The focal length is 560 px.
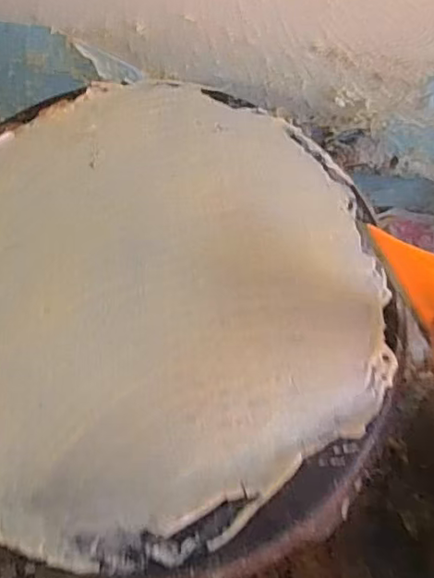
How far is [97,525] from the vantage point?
620 mm

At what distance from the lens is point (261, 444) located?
65.9cm

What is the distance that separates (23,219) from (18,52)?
518 mm

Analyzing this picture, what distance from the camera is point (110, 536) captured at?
0.62m

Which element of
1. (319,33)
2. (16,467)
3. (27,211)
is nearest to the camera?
(16,467)

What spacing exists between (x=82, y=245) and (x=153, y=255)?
0.09 metres

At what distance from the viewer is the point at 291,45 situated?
95.1 centimetres

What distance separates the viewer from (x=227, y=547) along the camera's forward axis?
0.64 m

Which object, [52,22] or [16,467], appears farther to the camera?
[52,22]

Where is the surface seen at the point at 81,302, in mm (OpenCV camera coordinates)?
(-164, 15, 676)

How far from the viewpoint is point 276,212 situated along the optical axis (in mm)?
741

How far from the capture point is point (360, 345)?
712 mm

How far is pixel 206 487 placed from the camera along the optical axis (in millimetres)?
634

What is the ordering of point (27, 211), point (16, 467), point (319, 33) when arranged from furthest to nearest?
1. point (319, 33)
2. point (27, 211)
3. point (16, 467)

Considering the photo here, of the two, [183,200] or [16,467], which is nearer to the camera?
[16,467]

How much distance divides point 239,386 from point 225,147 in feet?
1.06

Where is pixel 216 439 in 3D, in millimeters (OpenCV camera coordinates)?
(-4, 159, 651)

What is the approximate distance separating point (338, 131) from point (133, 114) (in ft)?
1.77

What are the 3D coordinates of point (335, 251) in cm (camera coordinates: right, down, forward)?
(14.7, -5.1, 73.7)

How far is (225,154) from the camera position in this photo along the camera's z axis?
0.77 m

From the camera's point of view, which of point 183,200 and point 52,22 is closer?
point 183,200

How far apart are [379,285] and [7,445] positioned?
0.48 metres

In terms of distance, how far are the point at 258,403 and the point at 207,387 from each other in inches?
2.34
